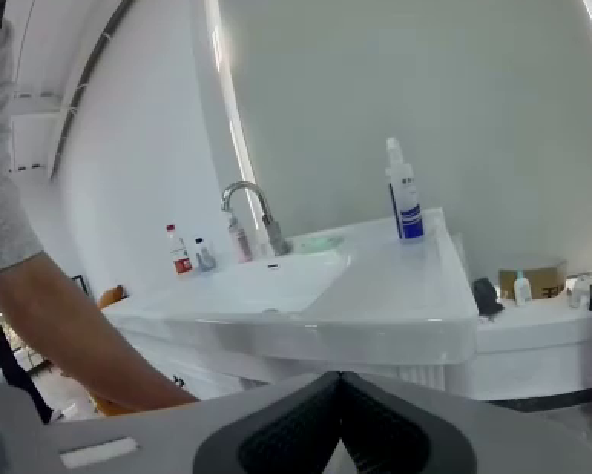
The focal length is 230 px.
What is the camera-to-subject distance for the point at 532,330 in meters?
0.43

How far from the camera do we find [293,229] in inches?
40.52

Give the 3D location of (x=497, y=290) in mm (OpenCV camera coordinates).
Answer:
(717, 187, 623)

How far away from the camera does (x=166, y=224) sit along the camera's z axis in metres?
1.21

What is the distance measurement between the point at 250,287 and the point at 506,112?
101.6 cm

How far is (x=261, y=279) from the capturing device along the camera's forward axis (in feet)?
2.41

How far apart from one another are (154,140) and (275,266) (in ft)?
3.24

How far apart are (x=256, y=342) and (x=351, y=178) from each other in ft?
2.35

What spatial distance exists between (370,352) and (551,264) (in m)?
0.87

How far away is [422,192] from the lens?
2.355 feet

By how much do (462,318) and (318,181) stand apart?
32.15 inches

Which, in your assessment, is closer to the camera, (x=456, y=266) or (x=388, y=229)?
(x=456, y=266)

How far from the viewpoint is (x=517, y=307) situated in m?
0.53

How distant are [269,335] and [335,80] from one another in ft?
2.92

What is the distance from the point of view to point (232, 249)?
0.97m

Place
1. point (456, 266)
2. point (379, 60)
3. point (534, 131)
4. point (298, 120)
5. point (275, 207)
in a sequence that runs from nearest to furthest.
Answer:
point (456, 266) < point (534, 131) < point (379, 60) < point (298, 120) < point (275, 207)

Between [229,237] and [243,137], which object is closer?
[229,237]

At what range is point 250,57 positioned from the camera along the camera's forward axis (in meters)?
0.94

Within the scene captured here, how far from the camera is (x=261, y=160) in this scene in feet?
3.39

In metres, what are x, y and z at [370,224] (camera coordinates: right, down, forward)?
(0.213, -0.037, 0.645)

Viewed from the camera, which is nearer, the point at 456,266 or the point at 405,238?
the point at 456,266

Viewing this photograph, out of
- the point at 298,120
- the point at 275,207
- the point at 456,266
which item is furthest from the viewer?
the point at 275,207

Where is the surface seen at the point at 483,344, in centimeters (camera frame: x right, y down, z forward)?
(56.5, 32.9, 51.8)
